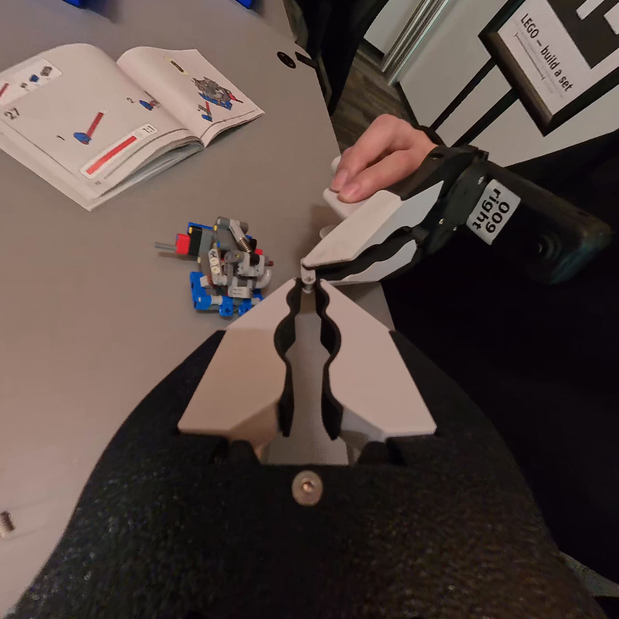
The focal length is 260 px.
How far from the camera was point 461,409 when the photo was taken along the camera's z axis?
6.9cm

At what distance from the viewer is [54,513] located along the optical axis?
0.130 meters

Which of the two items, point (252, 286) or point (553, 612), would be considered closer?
point (553, 612)

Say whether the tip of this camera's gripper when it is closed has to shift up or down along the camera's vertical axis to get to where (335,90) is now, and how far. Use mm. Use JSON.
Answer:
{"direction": "up", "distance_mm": 826}

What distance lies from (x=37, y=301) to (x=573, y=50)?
818mm

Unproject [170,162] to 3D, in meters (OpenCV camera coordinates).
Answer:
(-0.128, -0.134, 0.238)

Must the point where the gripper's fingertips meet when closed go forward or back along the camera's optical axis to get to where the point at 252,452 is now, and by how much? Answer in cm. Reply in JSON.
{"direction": "back", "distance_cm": 9.4}

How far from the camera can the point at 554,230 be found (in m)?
0.163

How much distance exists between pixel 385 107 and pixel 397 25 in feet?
3.491

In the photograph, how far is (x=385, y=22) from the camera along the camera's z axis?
2.897 m

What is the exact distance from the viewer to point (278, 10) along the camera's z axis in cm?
57.0

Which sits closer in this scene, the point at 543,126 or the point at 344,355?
the point at 344,355

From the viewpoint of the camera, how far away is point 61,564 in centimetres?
4.4

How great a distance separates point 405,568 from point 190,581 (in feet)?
0.108

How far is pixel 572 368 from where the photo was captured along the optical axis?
199 mm

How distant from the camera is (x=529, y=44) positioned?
481 mm

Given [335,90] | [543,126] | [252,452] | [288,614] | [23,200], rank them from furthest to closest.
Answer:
[335,90]
[543,126]
[23,200]
[252,452]
[288,614]

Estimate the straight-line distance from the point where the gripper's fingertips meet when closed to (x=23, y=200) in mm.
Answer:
202

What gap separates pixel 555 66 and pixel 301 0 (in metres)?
0.717

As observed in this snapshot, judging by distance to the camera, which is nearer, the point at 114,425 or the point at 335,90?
the point at 114,425

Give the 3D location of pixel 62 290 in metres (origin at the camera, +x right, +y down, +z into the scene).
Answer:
(-0.158, -0.012, 0.166)

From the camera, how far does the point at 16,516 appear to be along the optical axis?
124mm

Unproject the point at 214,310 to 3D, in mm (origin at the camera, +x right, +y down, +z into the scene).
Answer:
(-77, 1, 211)

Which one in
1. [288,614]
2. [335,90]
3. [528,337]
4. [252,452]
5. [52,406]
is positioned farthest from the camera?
[335,90]

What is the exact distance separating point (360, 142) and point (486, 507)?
0.194 m

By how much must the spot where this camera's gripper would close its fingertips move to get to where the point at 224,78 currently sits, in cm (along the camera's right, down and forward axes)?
(-10.9, -28.2, 18.0)

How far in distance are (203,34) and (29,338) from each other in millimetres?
434
